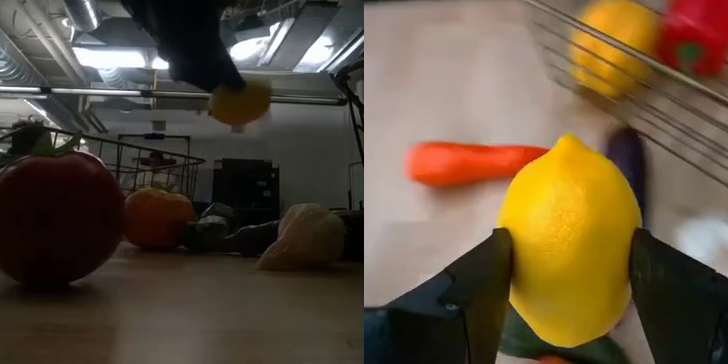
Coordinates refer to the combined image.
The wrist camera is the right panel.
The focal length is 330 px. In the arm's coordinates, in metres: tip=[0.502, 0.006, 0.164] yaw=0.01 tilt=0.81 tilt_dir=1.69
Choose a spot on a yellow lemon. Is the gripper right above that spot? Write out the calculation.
Yellow lemon: at (570, 238)
Going straight down, the gripper lands at: (574, 242)
Error right in the image ≈ -0.001 m
Error up in the image ≈ -0.002 m
Image right, in the arm's axes = (cos(yaw), sin(yaw)) = (cos(0.01), sin(0.01)) = (1.000, 0.010)
Image up, in the arm's axes = (-sin(yaw), cos(yaw)) = (-0.010, 1.000)
Move = error right × image right + error up × image up = -0.001 × (1.000, 0.010) + (-0.002) × (-0.010, 1.000) = (-0.001, -0.002) m
New position = tip + move = (0.502, 0.006) + (-0.001, -0.002) = (0.501, 0.004) m
Length of the move = √((-0.001)² + (-0.002)²) = 0.002 m
Lined up (within 0.02 m)? 0.002 < 0.02, so yes
